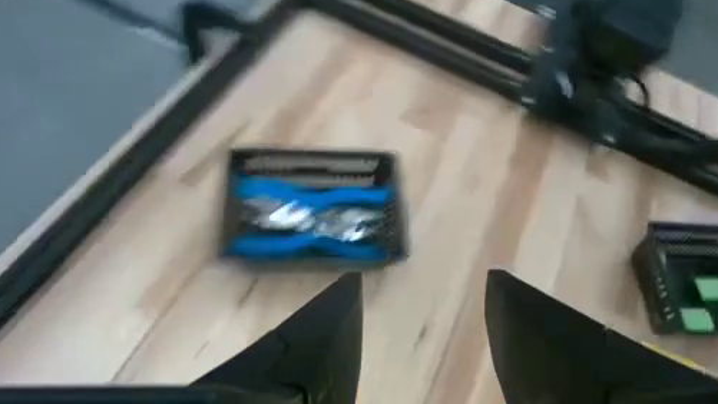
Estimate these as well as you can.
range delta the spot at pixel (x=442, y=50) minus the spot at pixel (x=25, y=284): 208 mm.
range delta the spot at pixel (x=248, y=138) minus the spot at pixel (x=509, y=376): 405 mm.
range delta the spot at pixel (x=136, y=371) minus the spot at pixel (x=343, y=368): 288 mm.
